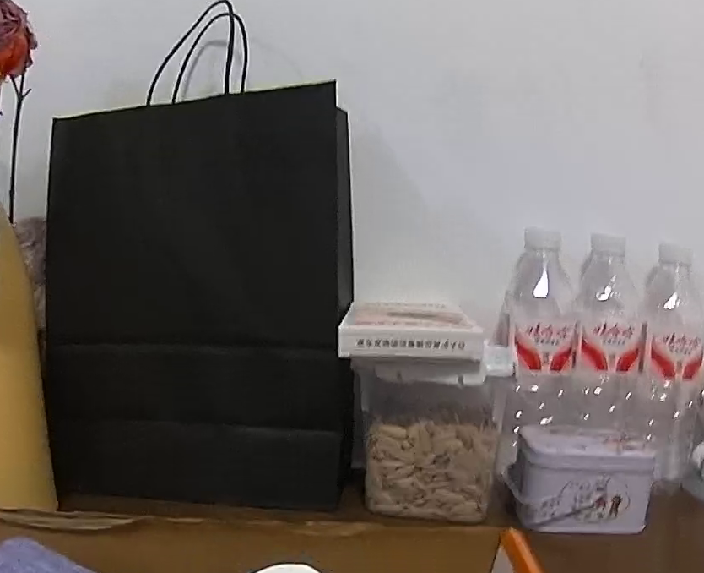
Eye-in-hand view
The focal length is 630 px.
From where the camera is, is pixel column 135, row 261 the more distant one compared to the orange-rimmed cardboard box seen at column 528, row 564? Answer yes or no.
Yes.
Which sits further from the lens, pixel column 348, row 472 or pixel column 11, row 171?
Pixel column 11, row 171.
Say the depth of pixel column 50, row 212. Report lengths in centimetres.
48.9 cm.
